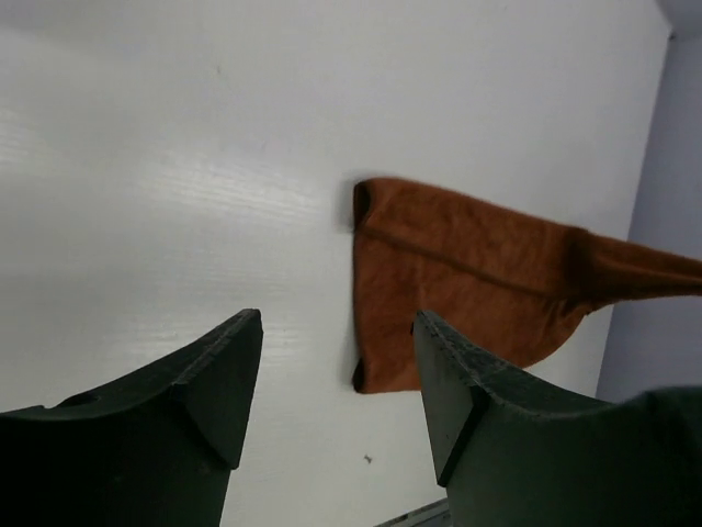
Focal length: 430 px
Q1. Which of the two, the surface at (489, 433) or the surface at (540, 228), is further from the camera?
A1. The surface at (540, 228).

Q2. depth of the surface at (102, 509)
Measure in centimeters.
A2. Roughly 6.0 cm.

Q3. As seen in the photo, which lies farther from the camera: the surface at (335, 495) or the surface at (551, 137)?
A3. The surface at (551, 137).

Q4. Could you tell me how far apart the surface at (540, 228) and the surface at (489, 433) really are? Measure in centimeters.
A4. Roughly 47.6 cm.

